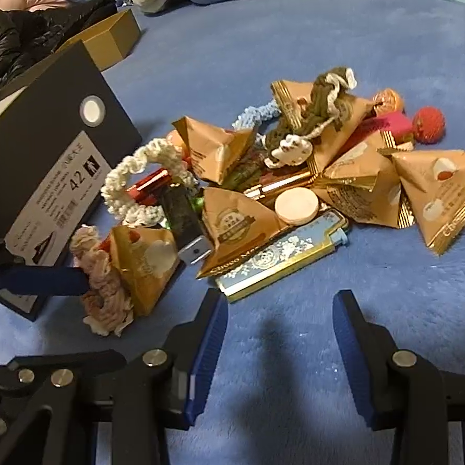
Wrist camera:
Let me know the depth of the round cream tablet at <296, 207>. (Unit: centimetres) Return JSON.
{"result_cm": 17.8}
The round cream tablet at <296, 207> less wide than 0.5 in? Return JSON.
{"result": false}
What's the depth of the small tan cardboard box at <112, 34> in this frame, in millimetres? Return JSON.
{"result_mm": 505}
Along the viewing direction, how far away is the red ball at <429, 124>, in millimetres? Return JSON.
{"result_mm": 190}
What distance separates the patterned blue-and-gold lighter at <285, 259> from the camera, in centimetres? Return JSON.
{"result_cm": 16.6}
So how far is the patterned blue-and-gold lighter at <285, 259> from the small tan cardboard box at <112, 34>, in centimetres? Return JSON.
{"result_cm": 60.5}
